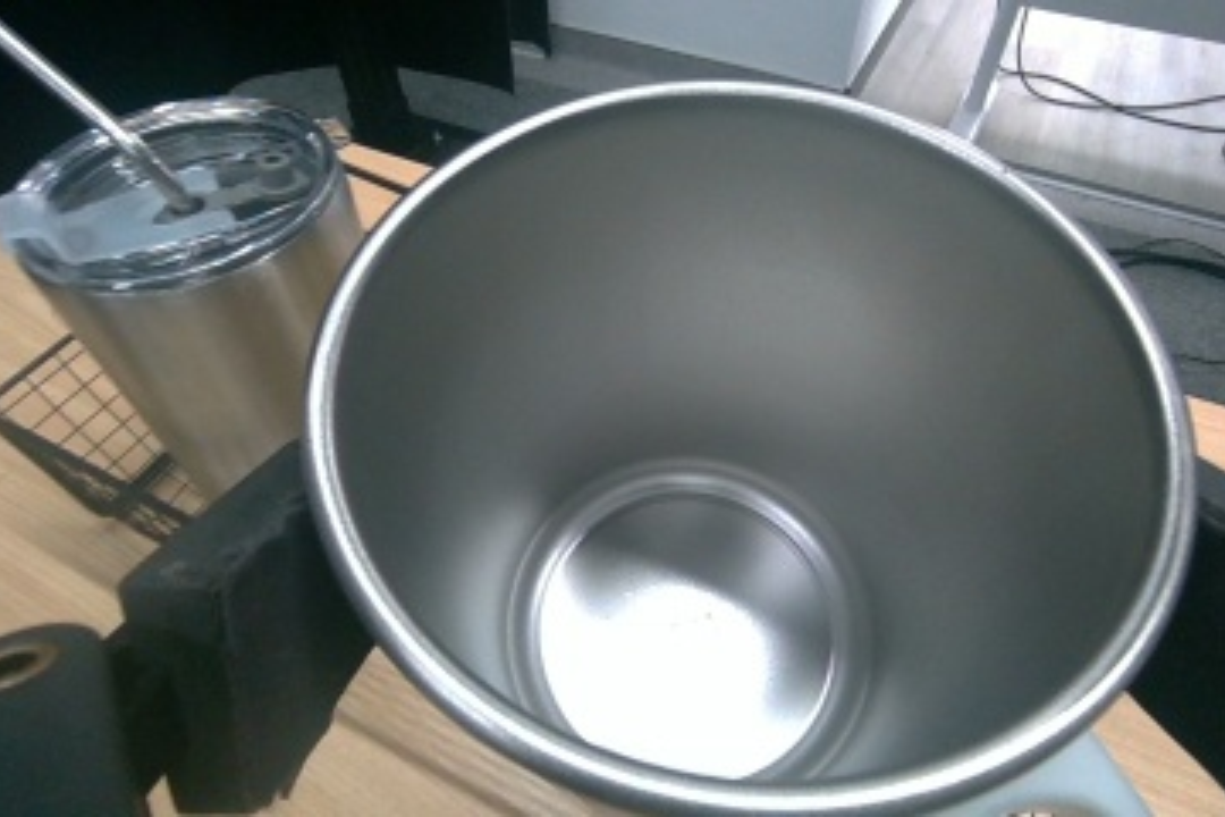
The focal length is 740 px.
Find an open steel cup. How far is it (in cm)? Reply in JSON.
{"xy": [753, 444], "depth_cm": 12.3}
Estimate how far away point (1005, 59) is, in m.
1.885
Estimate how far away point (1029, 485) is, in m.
0.087
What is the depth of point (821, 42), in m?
1.613
